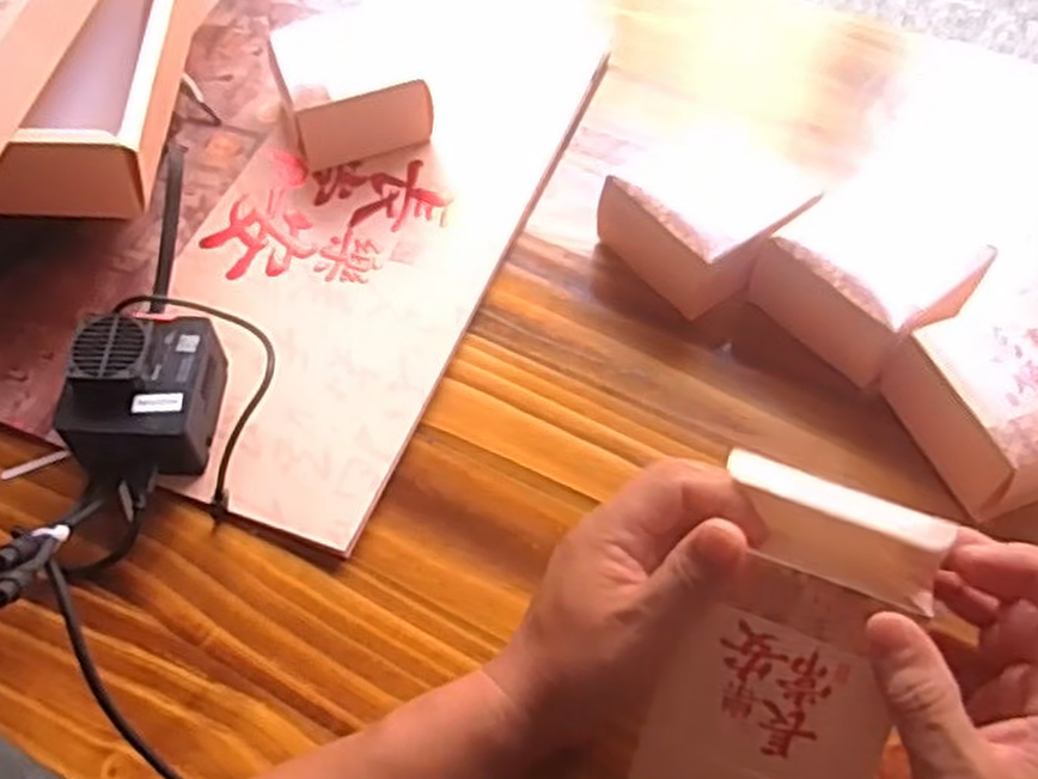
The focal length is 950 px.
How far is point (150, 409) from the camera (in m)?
0.48
